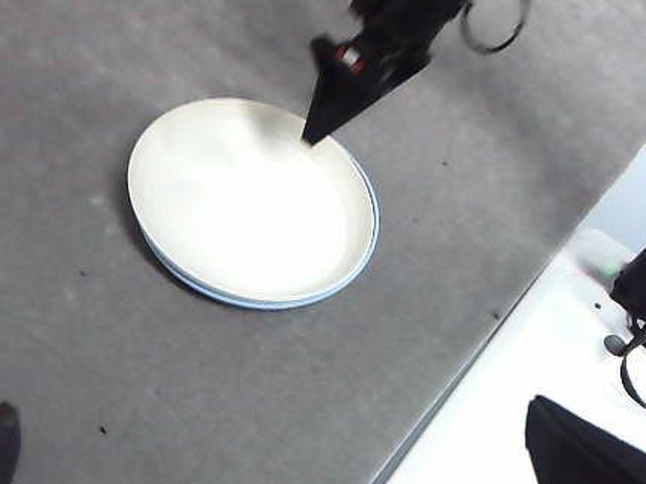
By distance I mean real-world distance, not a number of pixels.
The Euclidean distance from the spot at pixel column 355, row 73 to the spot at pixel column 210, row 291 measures 20.3 cm.
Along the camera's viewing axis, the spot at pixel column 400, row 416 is 50.1 cm out.
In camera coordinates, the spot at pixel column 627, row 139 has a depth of 74.2 cm.
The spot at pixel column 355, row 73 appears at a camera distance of 53.7 cm.
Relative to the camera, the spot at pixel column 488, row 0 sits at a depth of 82.6 cm.
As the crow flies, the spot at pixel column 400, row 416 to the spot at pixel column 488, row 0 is 54.1 cm.
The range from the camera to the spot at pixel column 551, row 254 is 62.5 cm.
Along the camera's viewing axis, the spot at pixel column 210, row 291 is 50.8 cm out.
